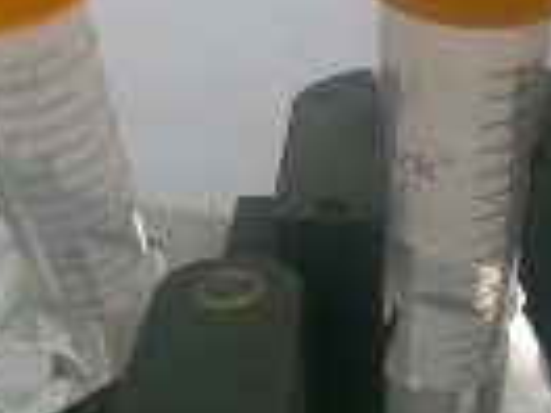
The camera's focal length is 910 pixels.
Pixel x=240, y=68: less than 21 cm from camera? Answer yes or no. no
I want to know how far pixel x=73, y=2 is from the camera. 9.4 cm
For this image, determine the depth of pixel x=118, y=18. 31.1 cm
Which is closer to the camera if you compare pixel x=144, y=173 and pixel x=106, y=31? pixel x=144, y=173
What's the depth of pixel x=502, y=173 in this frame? 7.8 cm
